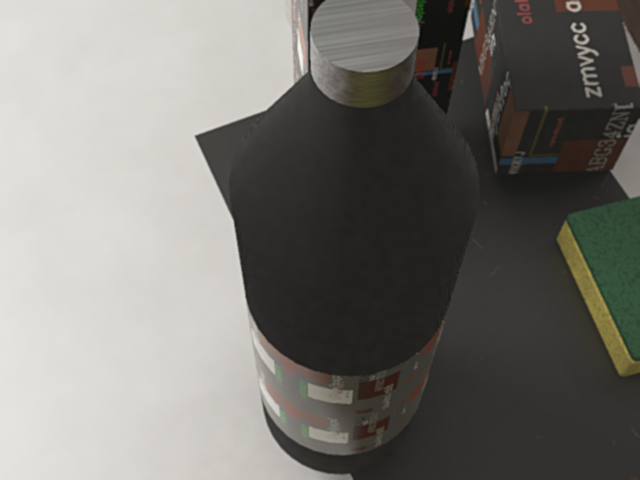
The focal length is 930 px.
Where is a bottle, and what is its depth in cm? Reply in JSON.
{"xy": [350, 238], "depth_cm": 29.2}
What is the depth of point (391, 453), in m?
0.508
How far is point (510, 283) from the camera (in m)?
0.564
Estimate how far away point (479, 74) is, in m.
0.641
